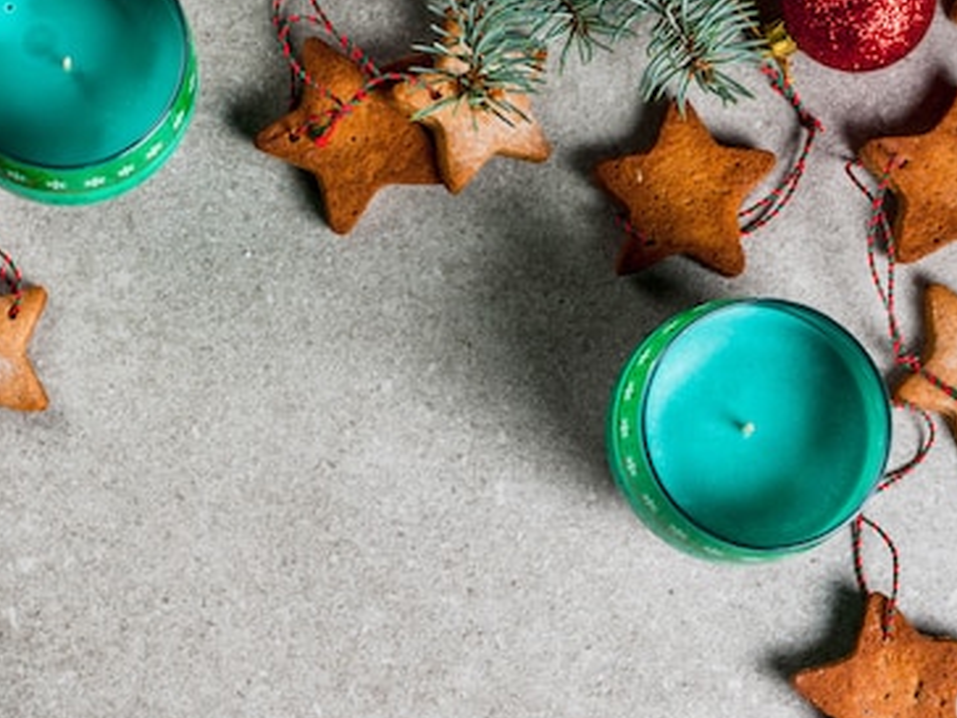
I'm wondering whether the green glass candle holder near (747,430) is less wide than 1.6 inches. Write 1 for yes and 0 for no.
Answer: 0
